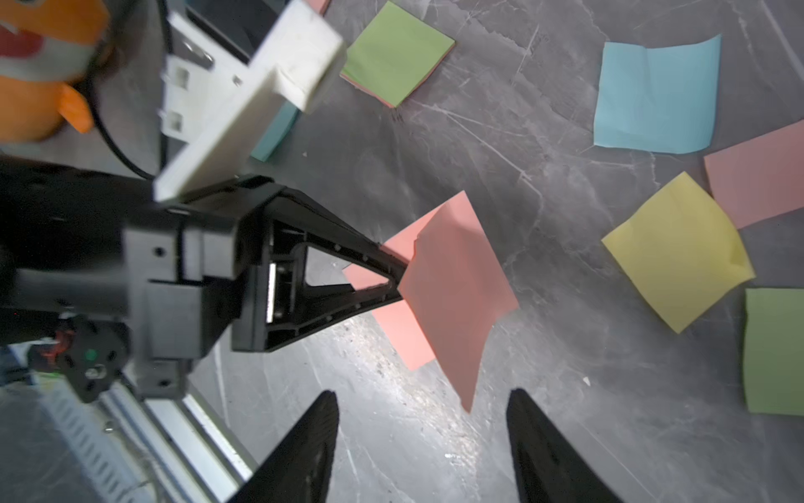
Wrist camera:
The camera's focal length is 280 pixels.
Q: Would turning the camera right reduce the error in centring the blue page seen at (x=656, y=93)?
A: Yes.
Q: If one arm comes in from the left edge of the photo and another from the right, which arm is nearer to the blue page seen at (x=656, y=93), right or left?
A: Right.
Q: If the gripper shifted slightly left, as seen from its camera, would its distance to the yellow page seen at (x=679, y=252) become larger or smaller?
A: Larger.
